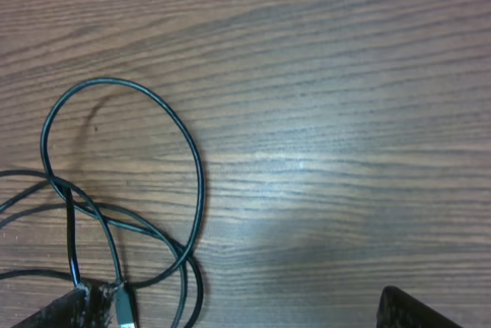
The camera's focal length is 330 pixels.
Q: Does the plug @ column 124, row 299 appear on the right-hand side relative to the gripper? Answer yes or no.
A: No.
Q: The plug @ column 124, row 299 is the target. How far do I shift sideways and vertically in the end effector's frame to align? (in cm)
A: Left 10.0 cm, down 12.6 cm.
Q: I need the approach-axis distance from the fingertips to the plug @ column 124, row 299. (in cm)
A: Approximately 12.9 cm.
